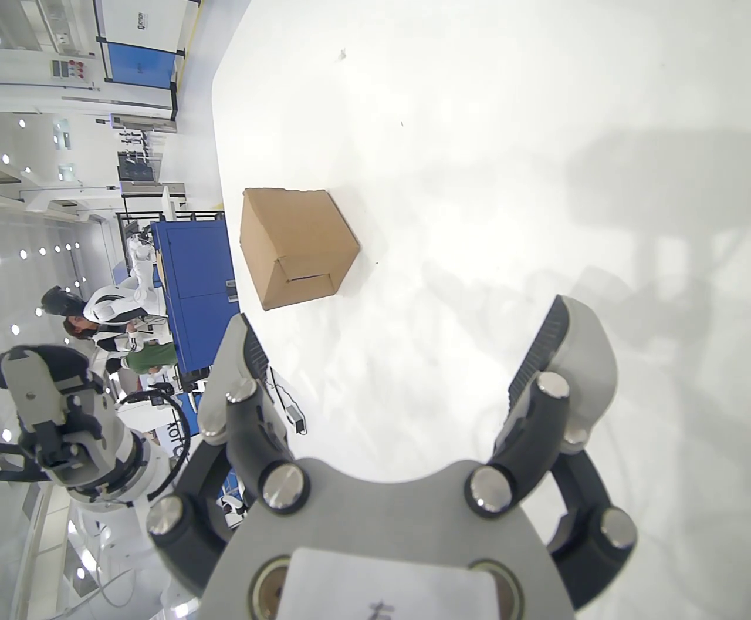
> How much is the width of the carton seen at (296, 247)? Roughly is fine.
Best guess: 0.11 meters.
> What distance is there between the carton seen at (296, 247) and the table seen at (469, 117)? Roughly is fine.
About 0.15 meters.
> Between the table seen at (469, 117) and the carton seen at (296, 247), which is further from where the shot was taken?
It would be the carton.
